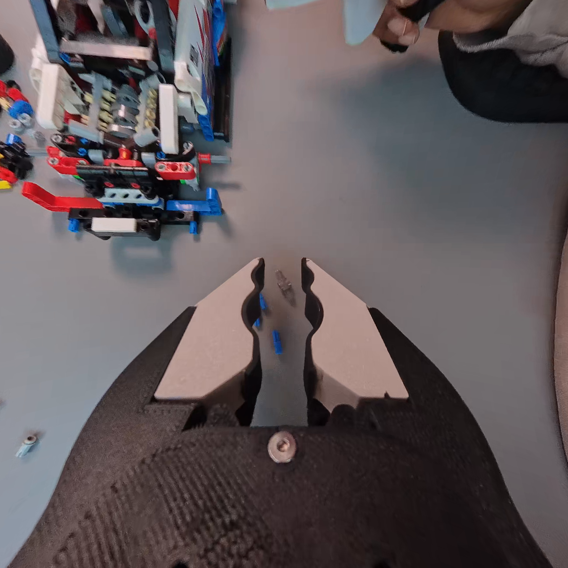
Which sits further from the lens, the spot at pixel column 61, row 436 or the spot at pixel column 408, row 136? spot at pixel column 408, row 136
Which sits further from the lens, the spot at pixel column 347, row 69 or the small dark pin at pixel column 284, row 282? spot at pixel column 347, row 69
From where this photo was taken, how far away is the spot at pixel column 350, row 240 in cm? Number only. 18.6
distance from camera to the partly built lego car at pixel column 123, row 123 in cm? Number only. 15.3
